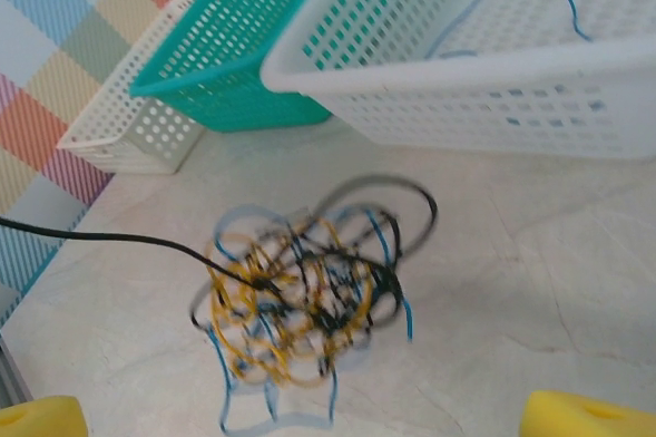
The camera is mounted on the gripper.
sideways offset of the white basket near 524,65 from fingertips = right: 9 cm
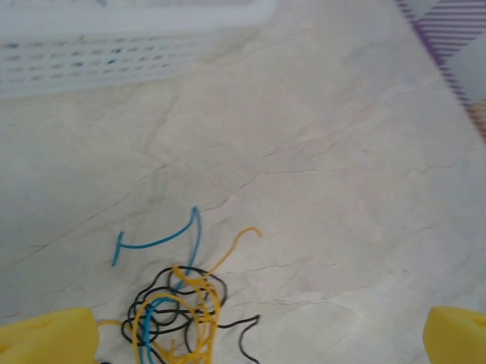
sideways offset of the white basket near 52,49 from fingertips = left: 11 cm
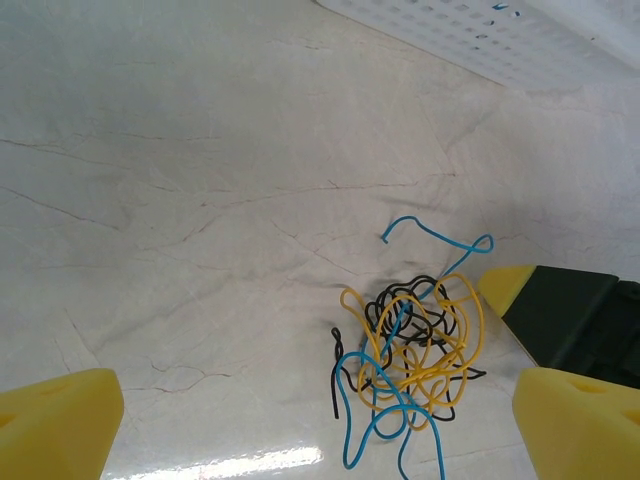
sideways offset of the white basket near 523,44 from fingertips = right: 12 cm
